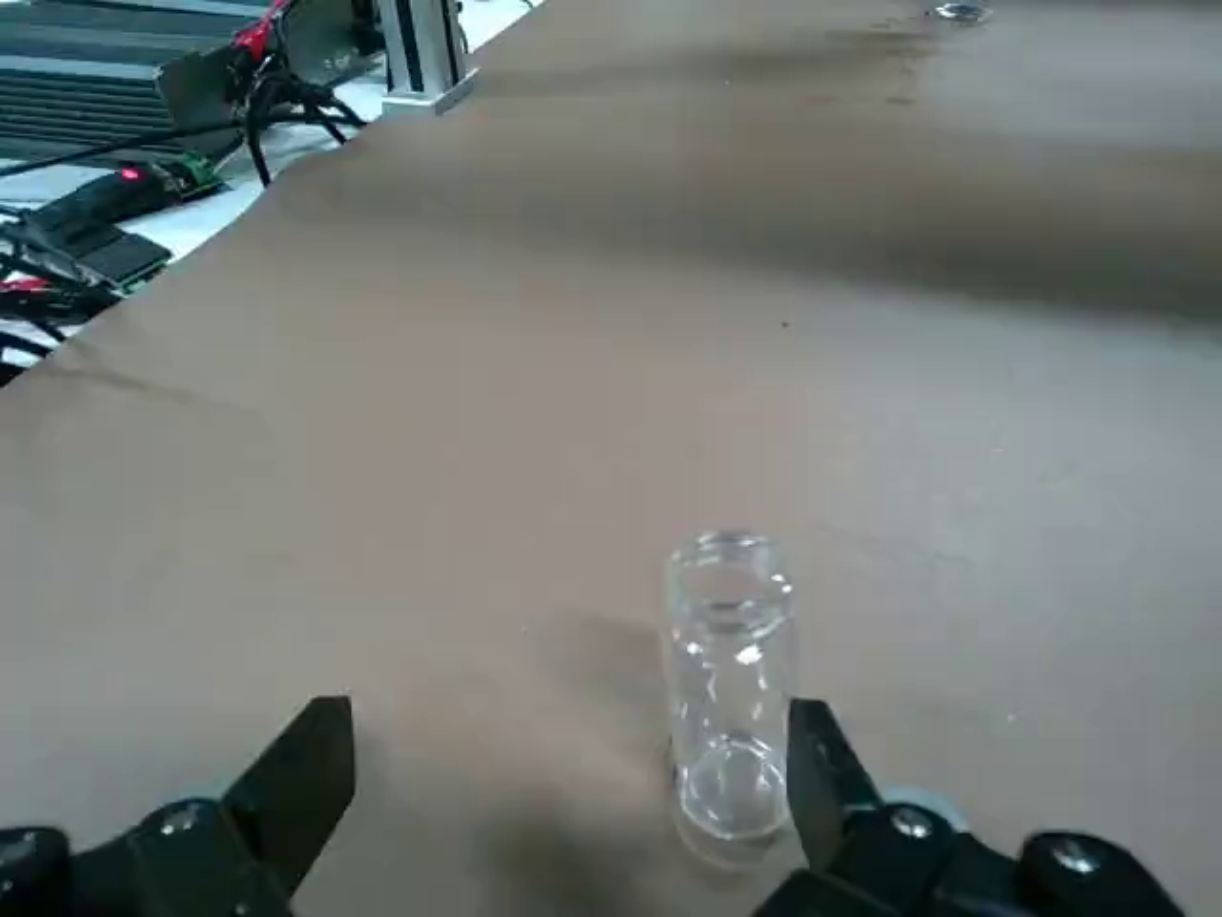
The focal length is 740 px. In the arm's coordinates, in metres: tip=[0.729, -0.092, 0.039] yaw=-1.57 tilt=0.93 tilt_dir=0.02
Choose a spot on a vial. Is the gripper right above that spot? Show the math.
Vial: pixel (732, 654)
Going straight down, the gripper lands at: (586, 781)
Error right in the image ≈ 0.038 m
Error up in the image ≈ 0.032 m
Image right, in the arm's axes = (cos(yaw), sin(yaw)) = (cos(-1.57), sin(-1.57)) = (0.001, -1.000)
Image up, in the arm's axes = (-sin(yaw), cos(yaw)) = (1.000, 0.001)
Move = error right × image right + error up × image up = 0.038 × (0.001, -1.000) + 0.032 × (1.000, 0.001) = (0.032, -0.038) m
Goal = tip + move = (0.729, -0.092) + (0.032, -0.038) = (0.761, -0.130) m
Length of the move = √(0.032² + (-0.038)²) = 0.050 m
Lined up (within 0.02 m)? 0.050 ≥ 0.02, so no
